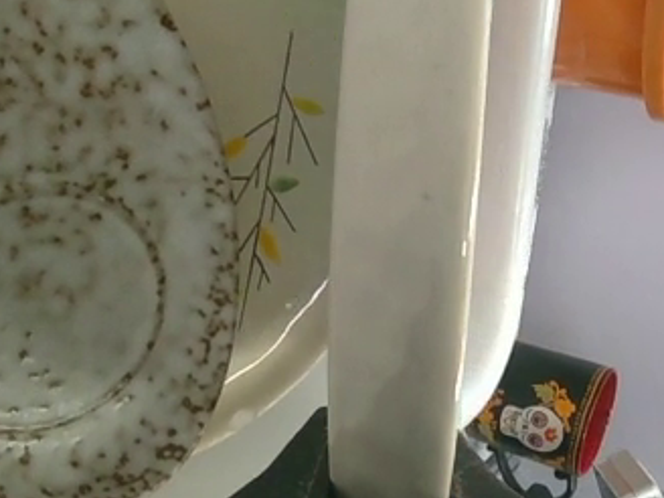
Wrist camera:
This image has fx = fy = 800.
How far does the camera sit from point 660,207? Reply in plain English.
The camera is 73 centimeters from point 660,207.
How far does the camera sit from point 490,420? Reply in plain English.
The camera is 70 centimeters from point 490,420.
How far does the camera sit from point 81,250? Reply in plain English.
The camera is 21 centimeters from point 81,250.
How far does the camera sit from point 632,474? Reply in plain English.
The camera is 44 centimeters from point 632,474.
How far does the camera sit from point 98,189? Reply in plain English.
The camera is 21 centimeters from point 98,189.
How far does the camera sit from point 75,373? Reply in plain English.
The camera is 22 centimeters from point 75,373.
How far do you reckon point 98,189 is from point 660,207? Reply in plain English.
It comes to 64 centimeters.
